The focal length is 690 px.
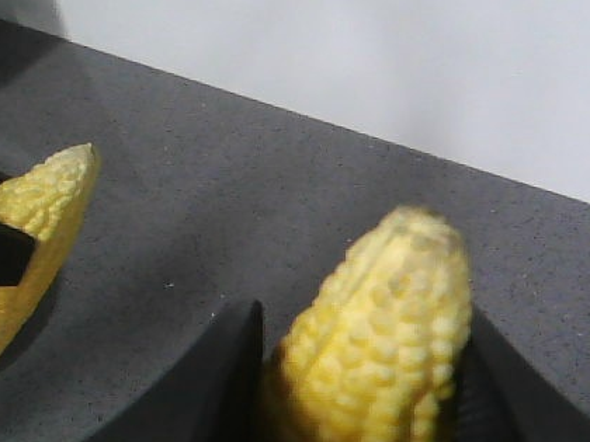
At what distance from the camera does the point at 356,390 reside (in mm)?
94

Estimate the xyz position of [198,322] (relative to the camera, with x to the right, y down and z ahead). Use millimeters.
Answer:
(-85, 90, 643)

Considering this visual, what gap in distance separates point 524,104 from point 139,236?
0.400 meters

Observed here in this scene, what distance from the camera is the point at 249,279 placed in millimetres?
668

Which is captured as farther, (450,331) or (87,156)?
(87,156)

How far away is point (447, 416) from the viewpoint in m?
0.082

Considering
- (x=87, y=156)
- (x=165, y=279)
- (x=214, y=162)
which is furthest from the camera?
(x=214, y=162)

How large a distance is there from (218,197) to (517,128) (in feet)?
1.034

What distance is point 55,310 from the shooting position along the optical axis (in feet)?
2.208

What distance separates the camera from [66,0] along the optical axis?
917 millimetres

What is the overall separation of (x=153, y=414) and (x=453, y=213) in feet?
2.069

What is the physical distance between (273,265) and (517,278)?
229 mm

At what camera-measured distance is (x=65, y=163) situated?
28.4cm

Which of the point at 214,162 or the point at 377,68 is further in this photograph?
the point at 214,162

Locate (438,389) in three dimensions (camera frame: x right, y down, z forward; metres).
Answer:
(0.020, 0.023, 0.098)

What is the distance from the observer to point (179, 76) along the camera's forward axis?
89.9cm

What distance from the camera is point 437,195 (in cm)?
70.7

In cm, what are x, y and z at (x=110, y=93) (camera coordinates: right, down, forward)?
(-23.0, -16.1, 89.0)

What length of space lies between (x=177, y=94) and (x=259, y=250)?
283 millimetres

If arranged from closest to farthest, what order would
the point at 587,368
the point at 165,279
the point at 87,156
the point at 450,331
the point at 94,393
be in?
the point at 450,331 < the point at 87,156 < the point at 587,368 < the point at 94,393 < the point at 165,279

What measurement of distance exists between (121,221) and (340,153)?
242 millimetres

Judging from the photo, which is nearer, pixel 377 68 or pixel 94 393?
pixel 94 393

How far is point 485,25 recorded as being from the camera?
1.955 feet
